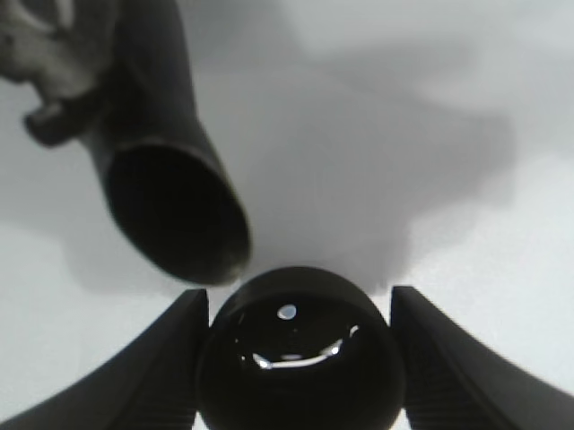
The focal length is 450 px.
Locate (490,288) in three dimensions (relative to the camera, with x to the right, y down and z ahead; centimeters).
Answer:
(6.9, 3.0, 15.4)

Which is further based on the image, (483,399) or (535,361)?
(535,361)

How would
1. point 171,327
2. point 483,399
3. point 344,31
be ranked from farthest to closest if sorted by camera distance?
point 344,31
point 171,327
point 483,399

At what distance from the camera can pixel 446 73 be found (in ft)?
0.456

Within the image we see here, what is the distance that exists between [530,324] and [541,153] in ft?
0.196

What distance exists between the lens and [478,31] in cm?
13.7

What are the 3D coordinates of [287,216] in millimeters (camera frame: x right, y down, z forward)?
(0, 5, 146)

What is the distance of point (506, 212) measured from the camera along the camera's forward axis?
149 millimetres

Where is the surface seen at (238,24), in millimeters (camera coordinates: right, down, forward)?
(-14, -51, 132)

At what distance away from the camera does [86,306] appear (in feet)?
0.486

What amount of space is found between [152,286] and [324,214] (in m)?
0.061

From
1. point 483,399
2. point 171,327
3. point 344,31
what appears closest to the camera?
point 483,399

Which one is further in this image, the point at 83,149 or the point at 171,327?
the point at 83,149

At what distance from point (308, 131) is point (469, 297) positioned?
0.079m

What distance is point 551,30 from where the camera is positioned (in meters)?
0.138

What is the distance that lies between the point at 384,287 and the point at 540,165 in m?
0.064

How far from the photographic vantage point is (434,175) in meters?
0.145

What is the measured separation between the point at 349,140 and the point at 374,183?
0.016 metres

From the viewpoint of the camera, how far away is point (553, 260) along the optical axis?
0.501ft

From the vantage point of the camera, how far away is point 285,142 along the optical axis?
14.1 cm

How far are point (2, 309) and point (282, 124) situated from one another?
0.358 ft

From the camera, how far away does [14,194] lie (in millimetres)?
140

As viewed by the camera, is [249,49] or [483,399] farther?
[249,49]
